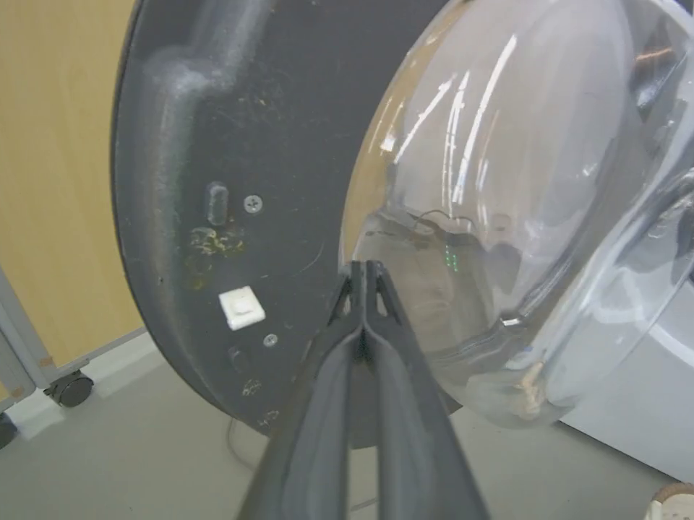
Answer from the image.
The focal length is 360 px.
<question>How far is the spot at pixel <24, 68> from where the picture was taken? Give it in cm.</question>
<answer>approximately 49.6 cm</answer>
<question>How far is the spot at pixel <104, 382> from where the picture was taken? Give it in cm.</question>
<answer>approximately 75.1 cm</answer>
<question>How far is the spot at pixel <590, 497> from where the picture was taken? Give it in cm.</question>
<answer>approximately 50.7 cm</answer>
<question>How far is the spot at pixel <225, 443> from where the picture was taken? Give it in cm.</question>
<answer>approximately 61.7 cm</answer>
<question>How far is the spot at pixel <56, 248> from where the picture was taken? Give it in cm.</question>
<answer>approximately 61.7 cm</answer>
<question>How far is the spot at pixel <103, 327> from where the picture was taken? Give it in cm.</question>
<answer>approximately 73.0 cm</answer>
